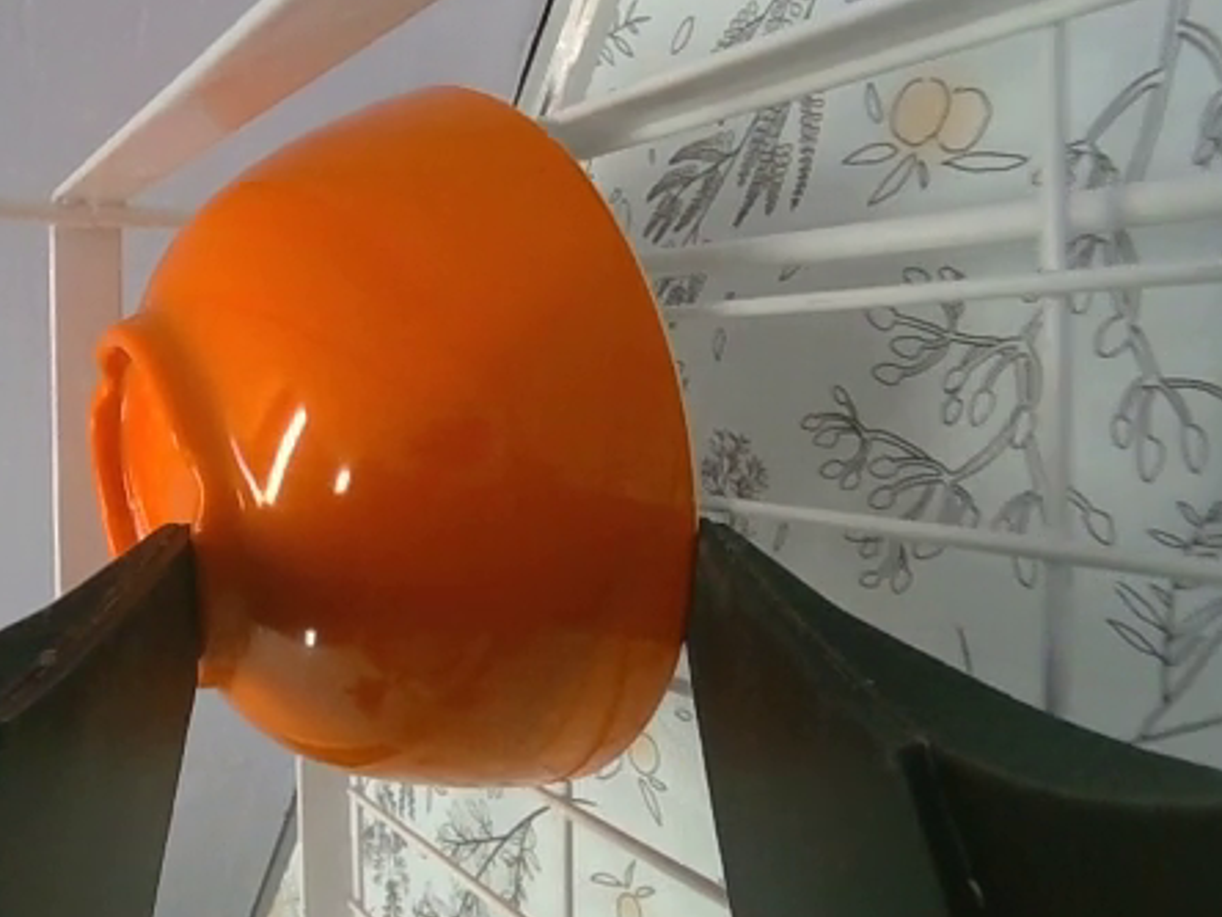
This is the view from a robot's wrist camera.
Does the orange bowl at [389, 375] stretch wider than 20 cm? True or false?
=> false
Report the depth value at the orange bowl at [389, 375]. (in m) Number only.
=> 0.124
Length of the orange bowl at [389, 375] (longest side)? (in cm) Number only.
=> 9.0
